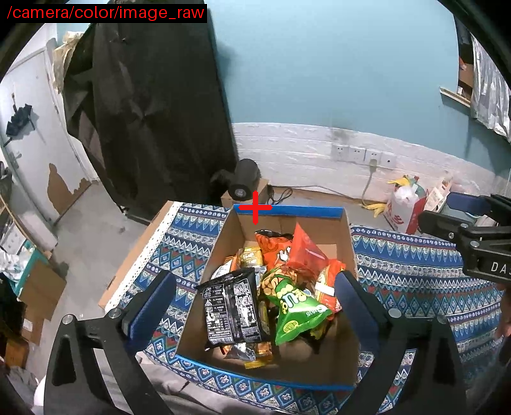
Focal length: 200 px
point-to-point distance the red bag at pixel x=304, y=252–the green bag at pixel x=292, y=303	8.9 centimetres
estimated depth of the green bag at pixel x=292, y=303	22.6 centimetres
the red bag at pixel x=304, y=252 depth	29.1 centimetres
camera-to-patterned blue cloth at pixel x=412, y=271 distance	33.0 centimetres
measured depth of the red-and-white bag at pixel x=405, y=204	65.0 centimetres
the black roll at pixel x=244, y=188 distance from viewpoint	91.6 centimetres
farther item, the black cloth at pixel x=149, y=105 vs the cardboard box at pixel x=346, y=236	The black cloth
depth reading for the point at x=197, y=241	48.6 centimetres
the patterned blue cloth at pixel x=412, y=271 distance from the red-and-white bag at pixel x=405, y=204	46.0 centimetres
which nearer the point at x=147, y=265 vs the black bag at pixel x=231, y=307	The black bag at pixel x=231, y=307
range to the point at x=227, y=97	83.3 centimetres
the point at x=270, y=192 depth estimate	113.6 centimetres
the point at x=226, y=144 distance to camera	93.4 centimetres
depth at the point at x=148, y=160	58.0 centimetres
